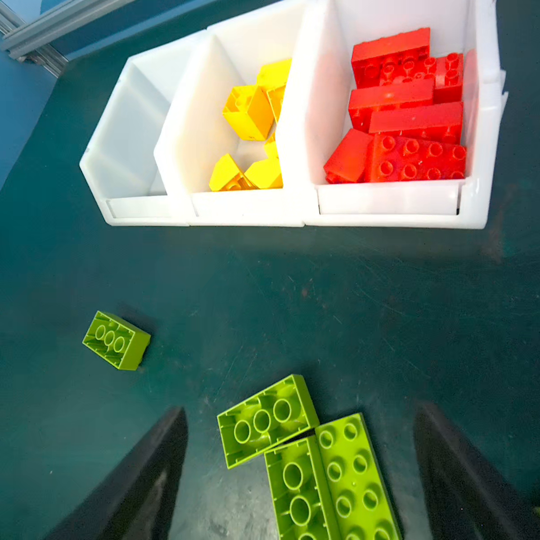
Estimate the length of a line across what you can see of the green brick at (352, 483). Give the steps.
True span ≈ 3.1 cm
Edges: (330, 490), (380, 475)
Span in the image = √((380 - 330)² + (490 - 475)²) = 52 px
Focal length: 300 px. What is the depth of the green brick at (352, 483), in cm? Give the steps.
Distance = focal length × true span / span in the image = 300 × 3.1 / 52 = 17.9 cm
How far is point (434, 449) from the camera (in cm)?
8.2
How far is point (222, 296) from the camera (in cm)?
27.7
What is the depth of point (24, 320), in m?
0.393
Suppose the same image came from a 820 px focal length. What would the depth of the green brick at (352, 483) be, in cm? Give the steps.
Distance = focal length × true span / span in the image = 820 × 3.1 / 52 = 48.9 cm
